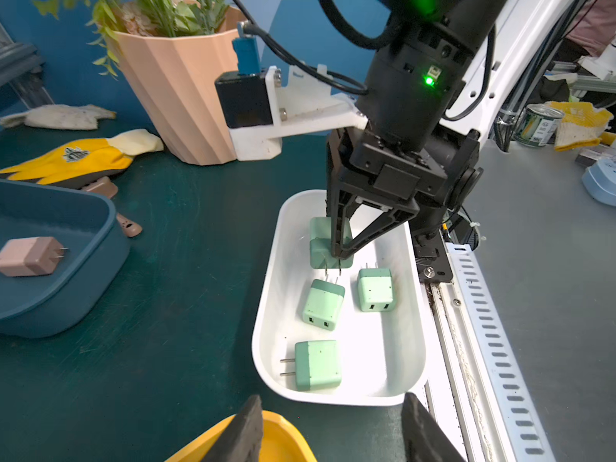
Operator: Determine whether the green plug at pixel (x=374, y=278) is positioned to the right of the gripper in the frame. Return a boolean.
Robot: true
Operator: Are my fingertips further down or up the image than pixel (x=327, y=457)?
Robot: up
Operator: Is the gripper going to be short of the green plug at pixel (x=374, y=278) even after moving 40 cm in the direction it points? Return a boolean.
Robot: false
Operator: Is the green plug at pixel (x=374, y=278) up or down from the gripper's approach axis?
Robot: down
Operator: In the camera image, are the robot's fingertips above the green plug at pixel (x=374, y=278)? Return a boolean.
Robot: false
